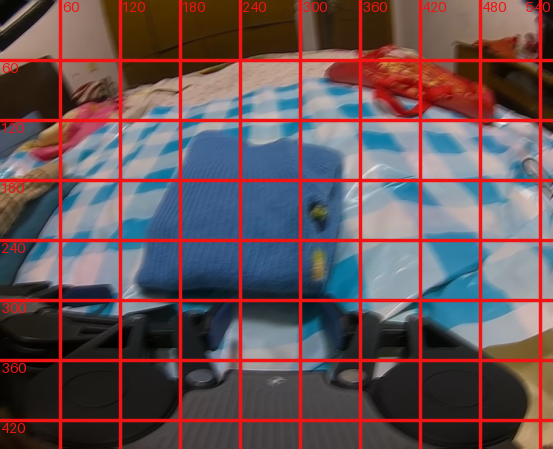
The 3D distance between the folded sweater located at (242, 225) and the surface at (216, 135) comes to 19cm.
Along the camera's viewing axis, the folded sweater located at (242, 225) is 20cm out.
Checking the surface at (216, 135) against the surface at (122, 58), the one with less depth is the surface at (216, 135).
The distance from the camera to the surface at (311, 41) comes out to 206cm.
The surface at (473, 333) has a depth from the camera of 9cm.
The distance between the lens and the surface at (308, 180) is 23cm.
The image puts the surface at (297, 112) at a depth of 44cm.
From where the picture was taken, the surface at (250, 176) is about 25cm away.
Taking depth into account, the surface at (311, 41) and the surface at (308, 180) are 270cm apart.
